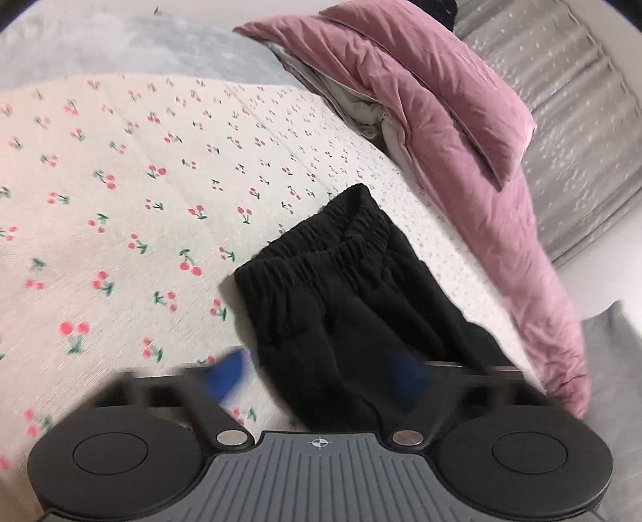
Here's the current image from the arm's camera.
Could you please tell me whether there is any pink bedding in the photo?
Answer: Yes, there is.
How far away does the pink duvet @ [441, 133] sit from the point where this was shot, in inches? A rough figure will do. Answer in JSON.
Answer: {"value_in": 24}
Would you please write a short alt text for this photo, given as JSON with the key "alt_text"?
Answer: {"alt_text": "A gripper's view of a black garment with an elastic waistband lying on a bed with a cherry-print sheet, with pink bedding behind it."}
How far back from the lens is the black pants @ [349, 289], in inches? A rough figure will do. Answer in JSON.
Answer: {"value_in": 9}
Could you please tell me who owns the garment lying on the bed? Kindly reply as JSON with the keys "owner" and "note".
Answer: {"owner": null, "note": "The photo doesn't show who owns the garment, so I can't tell."}
